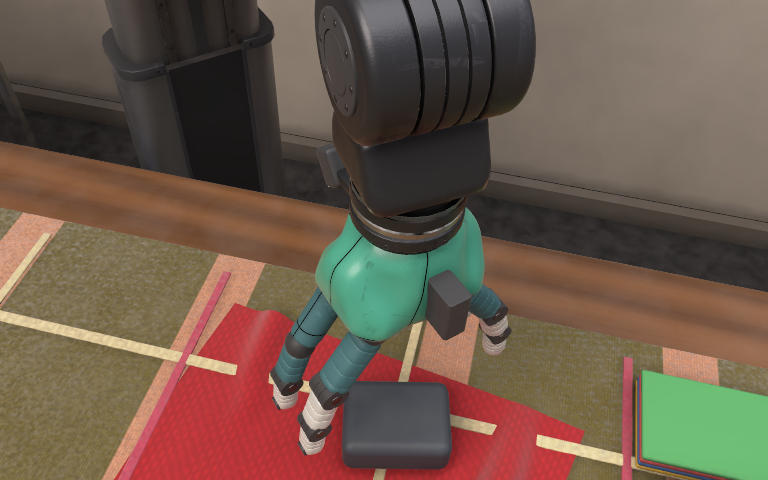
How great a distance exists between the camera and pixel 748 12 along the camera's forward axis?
1.435m

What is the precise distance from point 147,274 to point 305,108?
1307 millimetres

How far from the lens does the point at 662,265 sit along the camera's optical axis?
1702 millimetres

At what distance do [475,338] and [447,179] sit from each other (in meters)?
0.312

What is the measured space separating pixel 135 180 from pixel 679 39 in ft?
4.058

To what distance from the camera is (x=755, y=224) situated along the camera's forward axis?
1.720 metres

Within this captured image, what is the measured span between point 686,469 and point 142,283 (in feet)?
1.551

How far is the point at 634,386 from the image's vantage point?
1.918ft

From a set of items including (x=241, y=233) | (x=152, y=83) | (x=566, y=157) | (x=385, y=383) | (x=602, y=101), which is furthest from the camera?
(x=566, y=157)

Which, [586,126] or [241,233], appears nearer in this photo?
[241,233]

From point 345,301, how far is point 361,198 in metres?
0.062

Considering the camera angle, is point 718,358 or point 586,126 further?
point 586,126

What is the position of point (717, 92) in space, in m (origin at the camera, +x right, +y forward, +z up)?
(0.743, 1.580, 0.329)

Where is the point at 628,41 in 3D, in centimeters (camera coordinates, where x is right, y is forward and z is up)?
(53.1, 154.1, 43.1)

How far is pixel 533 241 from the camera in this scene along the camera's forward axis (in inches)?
68.48

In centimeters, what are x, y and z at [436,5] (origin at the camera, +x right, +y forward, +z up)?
(1.9, 26.1, 8.6)

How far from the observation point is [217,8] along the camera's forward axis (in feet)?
2.924

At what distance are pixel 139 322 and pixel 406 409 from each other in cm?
24.8

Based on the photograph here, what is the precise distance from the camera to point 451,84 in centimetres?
26.9

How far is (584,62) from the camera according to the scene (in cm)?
160.3

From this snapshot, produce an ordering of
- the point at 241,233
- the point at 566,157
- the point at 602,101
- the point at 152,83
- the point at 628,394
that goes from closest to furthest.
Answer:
the point at 628,394, the point at 241,233, the point at 152,83, the point at 602,101, the point at 566,157

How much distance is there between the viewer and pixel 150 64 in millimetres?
893

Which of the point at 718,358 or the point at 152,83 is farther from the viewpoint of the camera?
the point at 152,83
